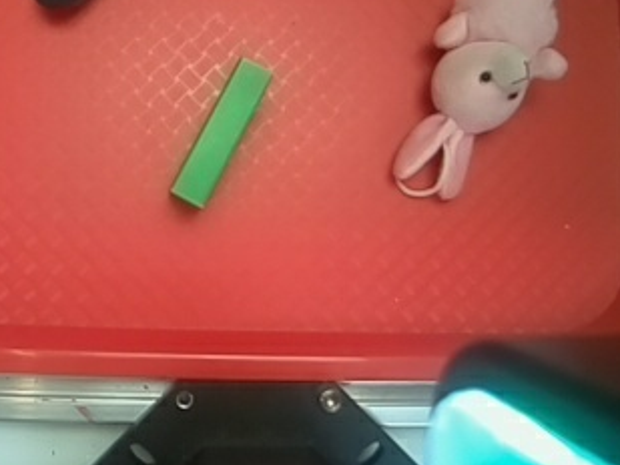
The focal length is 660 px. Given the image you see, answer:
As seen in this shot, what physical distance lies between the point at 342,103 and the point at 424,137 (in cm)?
3.8

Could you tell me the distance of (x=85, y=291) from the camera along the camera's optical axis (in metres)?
0.269

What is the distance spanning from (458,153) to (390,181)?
0.030 m

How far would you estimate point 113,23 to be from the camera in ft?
0.899

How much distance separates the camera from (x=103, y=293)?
0.887 feet

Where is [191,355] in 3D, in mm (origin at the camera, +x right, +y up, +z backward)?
(-46, -50, -263)

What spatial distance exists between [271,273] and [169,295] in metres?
0.044

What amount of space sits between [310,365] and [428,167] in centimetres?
9.8

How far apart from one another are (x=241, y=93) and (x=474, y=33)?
0.099 m

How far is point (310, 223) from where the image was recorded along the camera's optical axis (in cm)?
28.8

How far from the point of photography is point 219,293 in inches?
11.02

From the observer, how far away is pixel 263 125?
0.936ft

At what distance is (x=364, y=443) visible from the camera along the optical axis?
0.896 ft

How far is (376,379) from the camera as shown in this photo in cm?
28.1

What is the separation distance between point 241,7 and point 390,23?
2.60 inches

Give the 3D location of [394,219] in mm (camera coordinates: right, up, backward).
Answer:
(36, 6, -295)

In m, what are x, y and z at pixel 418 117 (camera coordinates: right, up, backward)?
(0.048, 0.050, -0.298)

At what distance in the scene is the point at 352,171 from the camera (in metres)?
0.292
